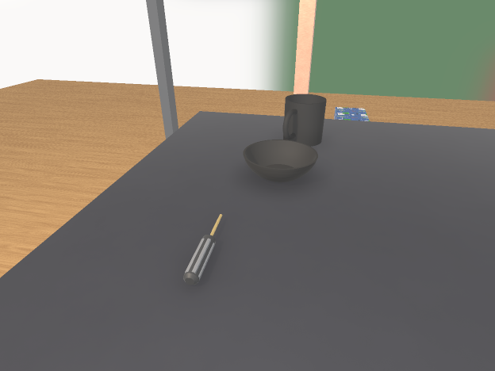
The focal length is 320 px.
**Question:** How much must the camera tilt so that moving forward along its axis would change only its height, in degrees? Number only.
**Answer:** 61

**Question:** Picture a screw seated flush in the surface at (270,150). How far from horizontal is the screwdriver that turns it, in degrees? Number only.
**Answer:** 31

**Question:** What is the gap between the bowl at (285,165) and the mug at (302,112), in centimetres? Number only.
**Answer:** 4

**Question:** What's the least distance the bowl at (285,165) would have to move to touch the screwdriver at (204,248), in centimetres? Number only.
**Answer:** 10

